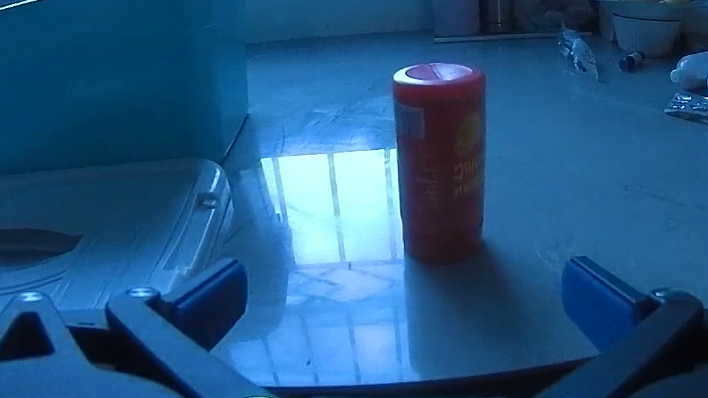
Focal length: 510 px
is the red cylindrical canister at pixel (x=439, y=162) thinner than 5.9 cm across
yes

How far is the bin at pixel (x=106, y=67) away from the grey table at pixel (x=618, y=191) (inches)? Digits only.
15.9

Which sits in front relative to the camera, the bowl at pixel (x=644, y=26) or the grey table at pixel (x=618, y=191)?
grey table

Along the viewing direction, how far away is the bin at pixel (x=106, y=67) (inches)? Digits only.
13.7

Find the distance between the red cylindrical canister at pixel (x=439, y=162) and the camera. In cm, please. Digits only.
25.7

